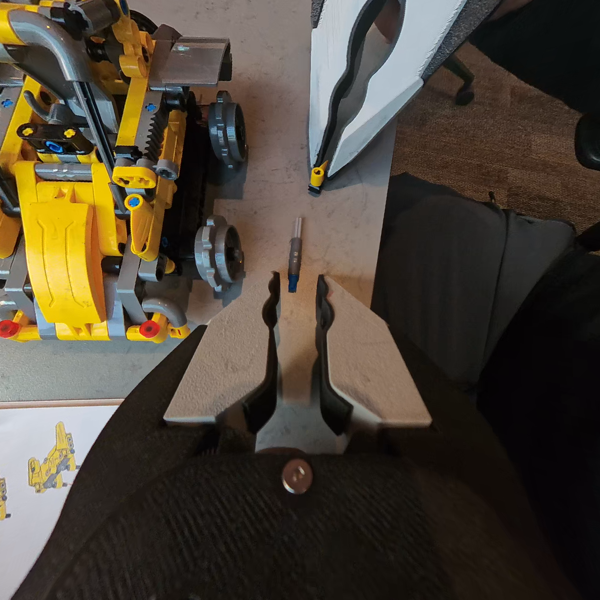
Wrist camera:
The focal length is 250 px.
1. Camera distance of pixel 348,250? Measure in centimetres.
Around 16.1 centimetres.
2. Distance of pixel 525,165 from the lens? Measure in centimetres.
98.8 centimetres or so.
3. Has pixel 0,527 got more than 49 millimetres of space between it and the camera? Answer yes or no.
yes
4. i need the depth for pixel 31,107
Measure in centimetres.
Around 10.3 centimetres.
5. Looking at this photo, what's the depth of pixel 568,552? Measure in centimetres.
Close to 14.7 centimetres.
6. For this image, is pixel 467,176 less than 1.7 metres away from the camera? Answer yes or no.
yes
